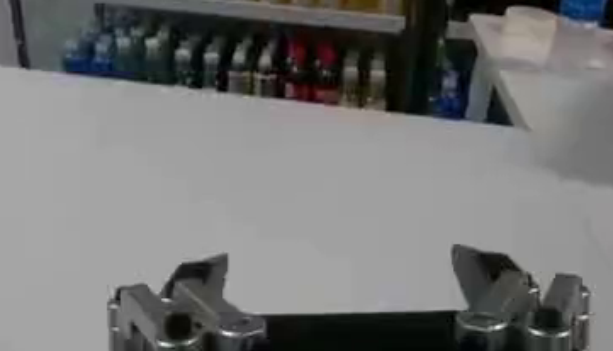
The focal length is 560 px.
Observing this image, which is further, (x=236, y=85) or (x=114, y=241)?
(x=236, y=85)

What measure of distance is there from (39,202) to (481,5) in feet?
3.719

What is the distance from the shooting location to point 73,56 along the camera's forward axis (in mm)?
1454

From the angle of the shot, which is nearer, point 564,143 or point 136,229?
point 136,229

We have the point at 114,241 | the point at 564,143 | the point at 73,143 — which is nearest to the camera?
the point at 114,241

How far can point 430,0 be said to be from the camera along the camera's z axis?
120.1cm

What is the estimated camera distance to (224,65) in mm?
1446

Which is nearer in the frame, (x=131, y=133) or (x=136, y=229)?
(x=136, y=229)

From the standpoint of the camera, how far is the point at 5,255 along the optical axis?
41.8cm

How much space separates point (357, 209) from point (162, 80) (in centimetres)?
109.6

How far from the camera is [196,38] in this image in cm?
152.4

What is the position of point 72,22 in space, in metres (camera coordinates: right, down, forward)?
(-0.775, -0.507, 1.865)

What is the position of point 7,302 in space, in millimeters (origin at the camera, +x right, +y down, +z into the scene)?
(-195, 83, 379)

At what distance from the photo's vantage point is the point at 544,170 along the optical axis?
0.587 meters

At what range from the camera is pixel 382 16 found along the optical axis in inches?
51.81

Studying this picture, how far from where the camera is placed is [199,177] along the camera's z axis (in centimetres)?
53.0

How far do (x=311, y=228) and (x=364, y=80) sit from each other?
1.020 meters

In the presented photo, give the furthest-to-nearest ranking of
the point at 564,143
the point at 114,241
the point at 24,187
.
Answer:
the point at 564,143 → the point at 24,187 → the point at 114,241

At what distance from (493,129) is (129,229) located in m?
0.436

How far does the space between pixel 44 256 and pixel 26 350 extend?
8.8cm

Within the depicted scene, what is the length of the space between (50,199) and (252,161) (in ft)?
0.602

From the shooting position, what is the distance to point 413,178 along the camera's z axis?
55.3 centimetres

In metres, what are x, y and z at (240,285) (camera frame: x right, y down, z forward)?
(-0.047, 0.078, 0.407)
